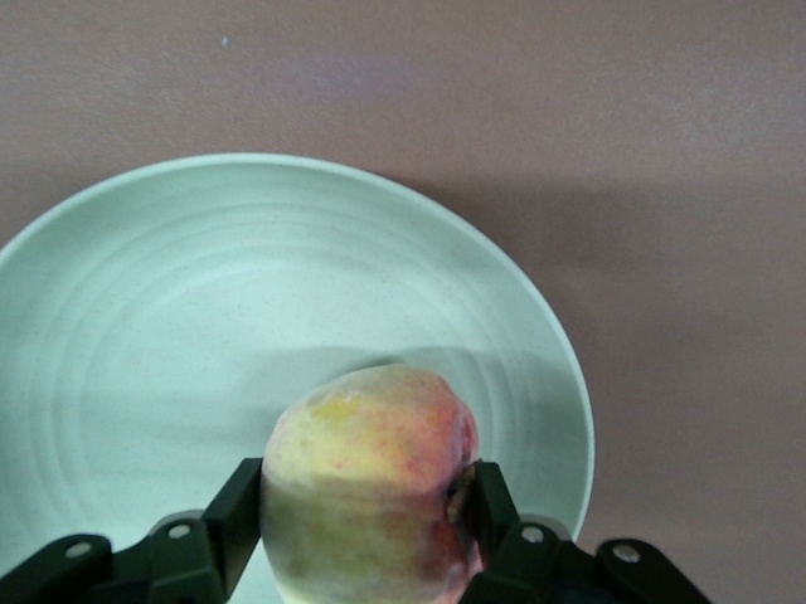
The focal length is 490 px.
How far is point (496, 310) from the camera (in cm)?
16.9
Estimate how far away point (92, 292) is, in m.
0.165
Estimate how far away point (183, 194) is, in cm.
15.1
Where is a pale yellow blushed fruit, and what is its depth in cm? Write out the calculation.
Pixel: (365, 458)
Edge pixels: (262, 484), (451, 484)
Apparent size = 451 - 262 = 189 px
Actual size ~ 5.3 cm
Distance = focal length * actual size / apparent size = 490 * 5.3 / 189 = 13.7 cm
